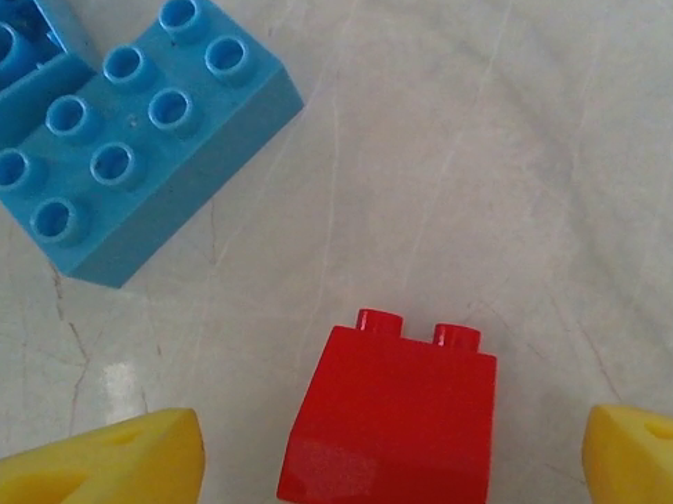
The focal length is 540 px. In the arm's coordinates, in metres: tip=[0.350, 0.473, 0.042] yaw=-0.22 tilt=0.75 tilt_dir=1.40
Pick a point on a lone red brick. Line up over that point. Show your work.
Lone red brick: pixel (390, 438)
Where the gripper would land: (391, 437)
Offset right in the image ≈ 0.000 m
Offset up in the image ≈ 0.000 m
Image right, in the arm's axes = (cos(yaw), sin(yaw)) = (cos(-0.22), sin(-0.22)) = (0.976, -0.218)
Image up, in the arm's axes = (-sin(yaw), cos(yaw)) = (0.218, 0.976)
Move = offset right · image right + offset up · image up = 0.000 · (0.976, -0.218) + 0.000 · (0.218, 0.976) = (0.000, 0.000) m
Target = tip + move = (0.350, 0.473) + (0.000, 0.000) = (0.350, 0.473) m
Distance to move = √(0.000² + 0.000²) = 0.000 m
Already lined up (within 0.02 m)? 0.000 < 0.02, so yes
